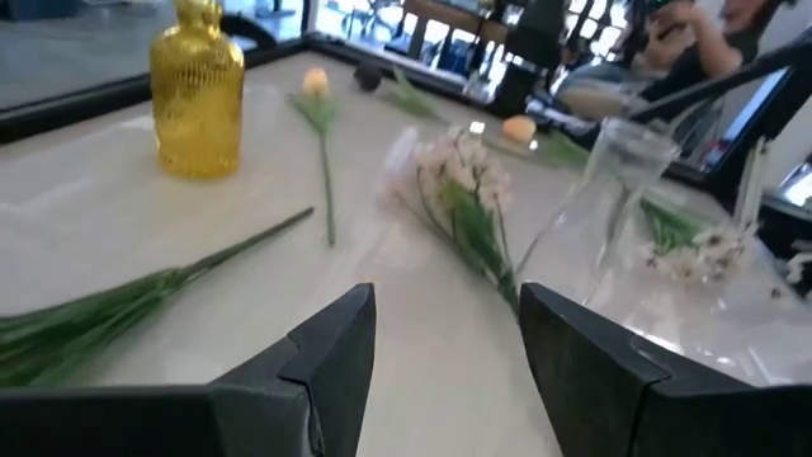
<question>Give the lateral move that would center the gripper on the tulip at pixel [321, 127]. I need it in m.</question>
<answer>Left 0.115 meters.</answer>
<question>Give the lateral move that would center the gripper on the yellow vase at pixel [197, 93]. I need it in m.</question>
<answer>Left 0.168 meters.</answer>
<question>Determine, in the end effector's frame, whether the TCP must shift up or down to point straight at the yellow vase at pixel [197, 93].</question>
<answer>Up.</answer>
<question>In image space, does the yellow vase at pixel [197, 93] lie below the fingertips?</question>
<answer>No.</answer>
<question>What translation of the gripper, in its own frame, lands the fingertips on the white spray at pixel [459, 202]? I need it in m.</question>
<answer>Right 0.034 meters, then down 0.046 meters, then forward 0.261 meters.</answer>
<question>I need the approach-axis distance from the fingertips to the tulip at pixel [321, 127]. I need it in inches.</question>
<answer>15.6 inches.</answer>
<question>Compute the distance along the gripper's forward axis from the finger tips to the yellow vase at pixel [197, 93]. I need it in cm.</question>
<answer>22.1 centimeters.</answer>
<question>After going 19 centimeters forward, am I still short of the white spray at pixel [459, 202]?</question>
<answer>Yes.</answer>
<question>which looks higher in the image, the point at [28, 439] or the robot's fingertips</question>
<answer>The robot's fingertips.</answer>
